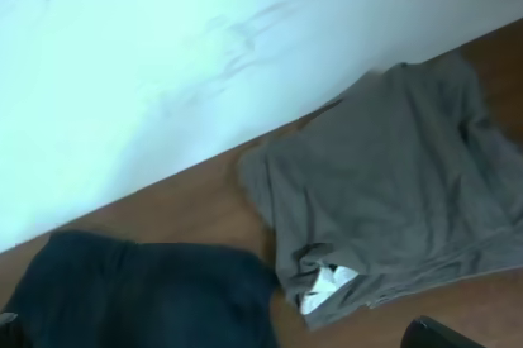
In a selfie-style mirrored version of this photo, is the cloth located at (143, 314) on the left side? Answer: No
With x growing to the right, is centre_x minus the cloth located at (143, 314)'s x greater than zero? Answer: Yes
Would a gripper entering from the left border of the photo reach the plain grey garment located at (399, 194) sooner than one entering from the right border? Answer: No
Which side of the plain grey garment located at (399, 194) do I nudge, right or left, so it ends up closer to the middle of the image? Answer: Right
